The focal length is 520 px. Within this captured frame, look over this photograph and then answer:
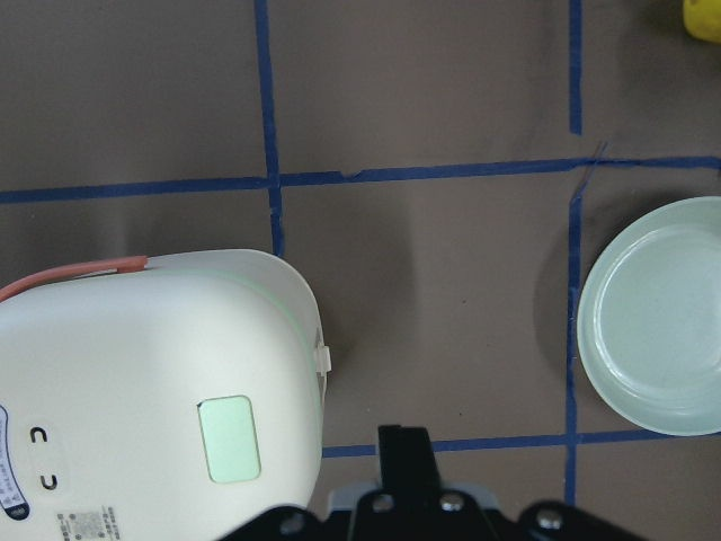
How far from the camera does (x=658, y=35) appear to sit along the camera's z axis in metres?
0.41

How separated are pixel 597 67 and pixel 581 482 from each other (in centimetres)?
35.9

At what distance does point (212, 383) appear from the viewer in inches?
9.93

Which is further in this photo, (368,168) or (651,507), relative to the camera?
(651,507)

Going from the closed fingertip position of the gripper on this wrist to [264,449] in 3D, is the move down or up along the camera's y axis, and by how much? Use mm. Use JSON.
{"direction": "down", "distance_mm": 31}

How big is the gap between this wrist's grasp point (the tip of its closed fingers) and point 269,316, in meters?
0.13

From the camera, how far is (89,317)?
249 mm

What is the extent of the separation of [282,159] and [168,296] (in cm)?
19.5

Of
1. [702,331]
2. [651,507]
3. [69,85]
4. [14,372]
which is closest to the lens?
[14,372]

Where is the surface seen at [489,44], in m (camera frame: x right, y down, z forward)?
(0.096, -0.174, 0.408)

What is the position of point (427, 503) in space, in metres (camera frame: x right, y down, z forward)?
(0.013, 0.052, 0.115)

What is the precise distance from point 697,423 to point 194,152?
18.85 inches

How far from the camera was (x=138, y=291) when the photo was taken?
25.7 centimetres

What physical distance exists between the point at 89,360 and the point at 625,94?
0.42m

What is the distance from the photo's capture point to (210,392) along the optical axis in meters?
0.25

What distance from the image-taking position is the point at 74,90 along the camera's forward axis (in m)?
0.41

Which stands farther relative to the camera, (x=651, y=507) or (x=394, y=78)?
(x=651, y=507)

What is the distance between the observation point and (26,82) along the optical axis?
15.98 inches

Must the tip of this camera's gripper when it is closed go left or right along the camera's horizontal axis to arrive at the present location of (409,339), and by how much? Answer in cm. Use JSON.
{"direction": "right", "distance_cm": 2.5}

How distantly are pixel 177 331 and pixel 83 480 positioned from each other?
90 millimetres

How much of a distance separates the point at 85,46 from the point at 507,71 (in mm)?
330

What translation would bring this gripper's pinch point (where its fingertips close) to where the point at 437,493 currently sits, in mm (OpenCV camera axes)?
(5, -9, -41)

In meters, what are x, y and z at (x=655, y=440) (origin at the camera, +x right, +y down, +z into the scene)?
(0.257, 0.155, 0.463)

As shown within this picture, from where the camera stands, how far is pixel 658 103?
0.42 meters

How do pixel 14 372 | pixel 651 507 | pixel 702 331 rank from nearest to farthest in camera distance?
1. pixel 14 372
2. pixel 702 331
3. pixel 651 507

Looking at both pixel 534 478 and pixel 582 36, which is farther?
pixel 534 478

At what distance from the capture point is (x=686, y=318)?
0.44 m
